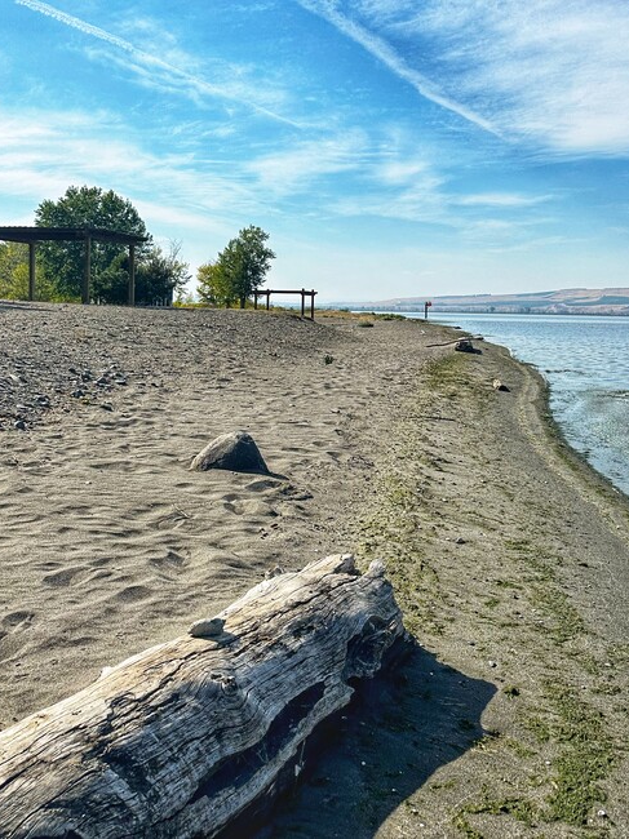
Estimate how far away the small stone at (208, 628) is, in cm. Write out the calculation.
Edges: (188, 630), (224, 626)
Physical size ≈ 18.2 cm
Size in the image = √((224 - 188)² + (630 - 626)²) = 36 px
Focal length ≈ 730 px
Depth = focal length × physical size / size in the image = 730 × 18.2 / 36 = 369.1 cm
